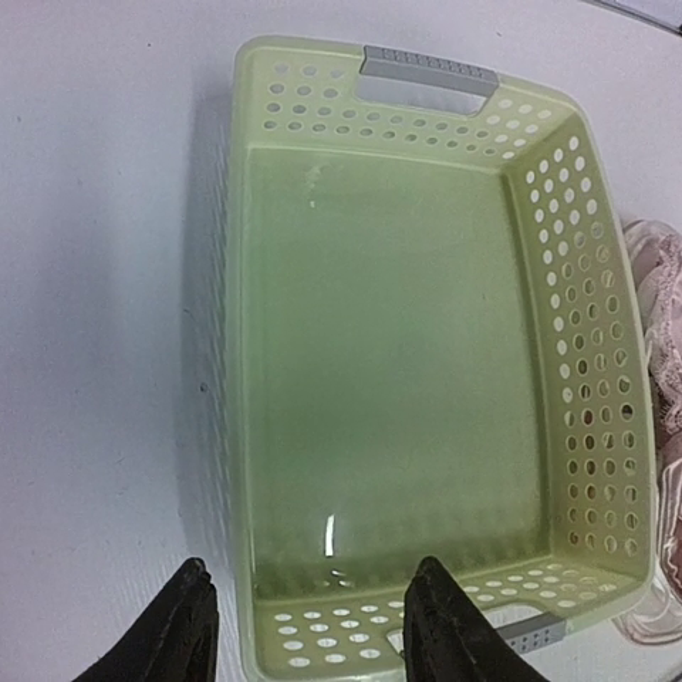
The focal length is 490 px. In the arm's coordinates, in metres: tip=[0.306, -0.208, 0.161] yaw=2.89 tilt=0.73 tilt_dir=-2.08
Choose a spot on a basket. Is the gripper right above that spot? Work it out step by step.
Basket: pixel (435, 370)
Spot straight below the gripper: (248, 510)
Offset right in the image ≈ 0.106 m
Offset up in the image ≈ 0.077 m
Image right, in the arm's axes = (cos(yaw), sin(yaw)) = (cos(2.89), sin(2.89)) = (-0.969, 0.249)
Image up, in the arm's axes = (-sin(yaw), cos(yaw)) = (-0.249, -0.969)
Move = offset right * image right + offset up * image up = 0.106 * (-0.969, 0.249) + 0.077 * (-0.249, -0.969) = (-0.122, -0.048) m
New position = tip + move = (0.306, -0.208) + (-0.122, -0.048) = (0.184, -0.256) m
Length of the move = sqrt((-0.122)^2 + (-0.048)^2) = 0.131 m
Lined up (within 0.02 m)? 0.131 >= 0.02, so no
